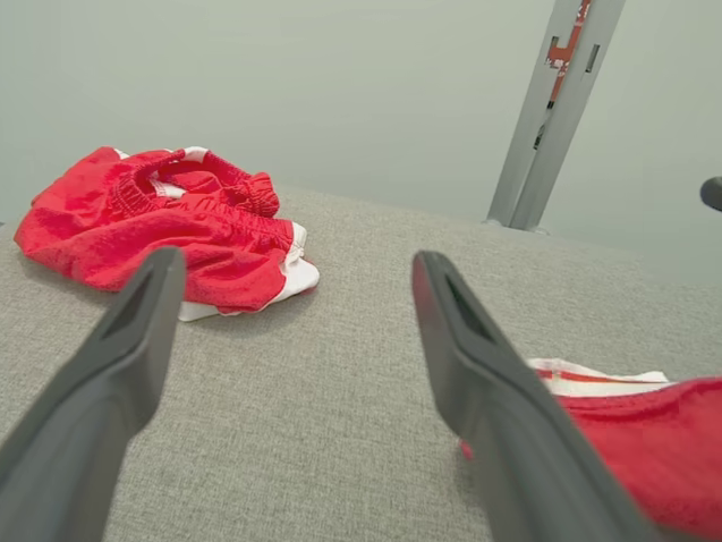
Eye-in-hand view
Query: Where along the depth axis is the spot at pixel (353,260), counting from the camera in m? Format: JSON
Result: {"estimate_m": 0.399}
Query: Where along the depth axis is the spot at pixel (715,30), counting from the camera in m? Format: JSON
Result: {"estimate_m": 0.703}
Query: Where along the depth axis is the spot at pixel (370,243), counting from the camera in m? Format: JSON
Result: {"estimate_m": 0.427}
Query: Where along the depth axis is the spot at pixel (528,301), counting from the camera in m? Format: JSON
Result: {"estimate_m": 0.394}
